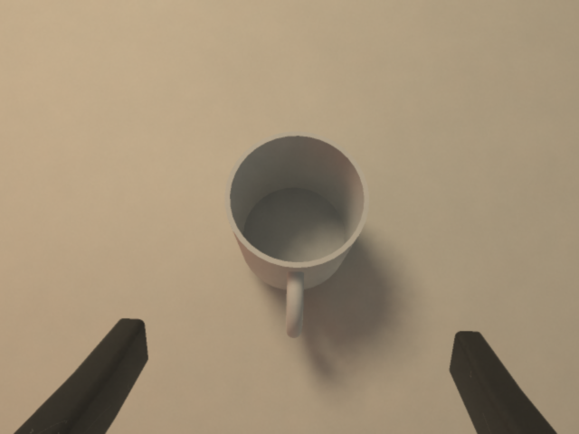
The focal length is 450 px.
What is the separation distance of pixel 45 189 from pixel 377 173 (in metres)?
0.267

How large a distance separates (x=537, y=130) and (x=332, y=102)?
181mm

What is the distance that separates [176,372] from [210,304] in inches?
2.05

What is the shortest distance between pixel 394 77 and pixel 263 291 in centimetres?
22.2

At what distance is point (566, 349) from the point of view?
328 millimetres

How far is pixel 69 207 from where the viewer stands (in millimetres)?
357

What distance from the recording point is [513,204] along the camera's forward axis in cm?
36.2

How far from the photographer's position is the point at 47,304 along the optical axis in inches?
13.17

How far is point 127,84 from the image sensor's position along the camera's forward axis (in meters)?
0.390

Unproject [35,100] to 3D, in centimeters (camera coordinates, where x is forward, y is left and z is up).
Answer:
(38.4, 21.3, 9.8)

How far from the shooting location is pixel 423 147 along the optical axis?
1.233 ft

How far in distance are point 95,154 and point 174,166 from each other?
2.56 inches

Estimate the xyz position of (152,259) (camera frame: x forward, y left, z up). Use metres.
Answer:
(0.345, 0.104, -0.032)

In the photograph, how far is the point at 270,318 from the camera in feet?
1.092

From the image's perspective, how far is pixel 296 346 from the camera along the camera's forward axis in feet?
1.073

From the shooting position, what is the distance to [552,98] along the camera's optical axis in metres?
0.392

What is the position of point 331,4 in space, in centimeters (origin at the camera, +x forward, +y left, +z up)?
(41.9, -4.0, 20.0)
